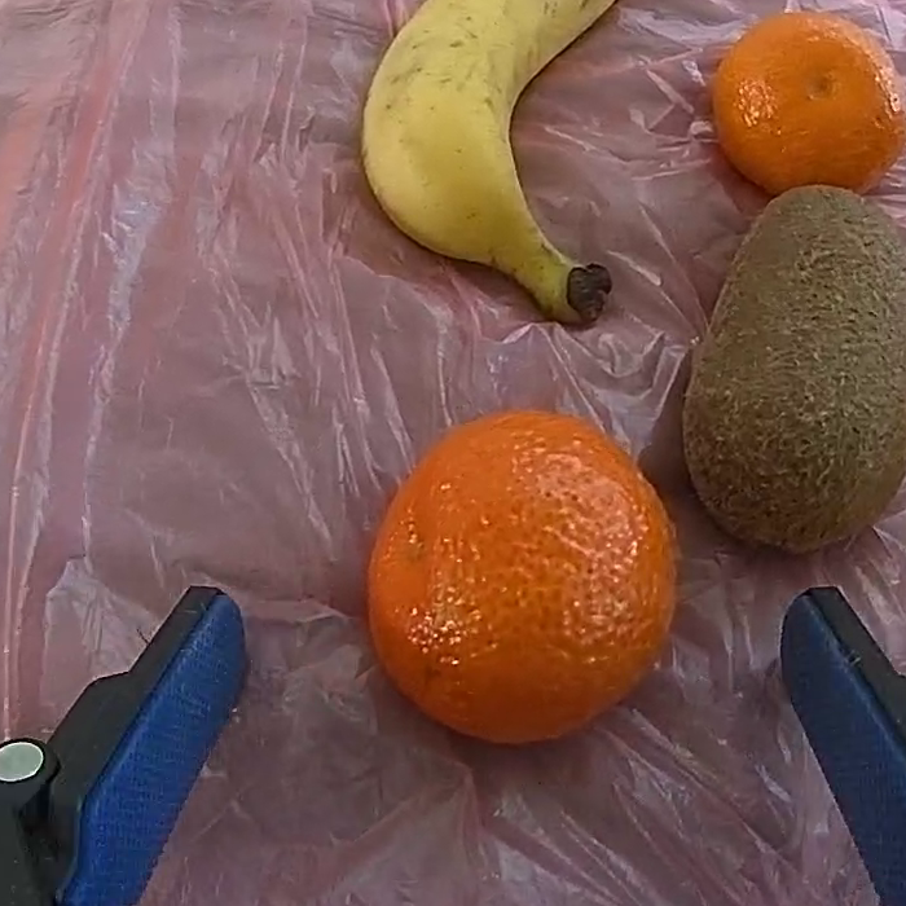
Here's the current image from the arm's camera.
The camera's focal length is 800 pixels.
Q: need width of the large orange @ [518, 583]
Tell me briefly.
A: About 44 millimeters across.
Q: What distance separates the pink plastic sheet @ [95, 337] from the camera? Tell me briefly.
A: About 133 millimeters from the camera.
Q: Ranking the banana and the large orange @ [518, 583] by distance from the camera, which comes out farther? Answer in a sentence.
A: The banana is further away.
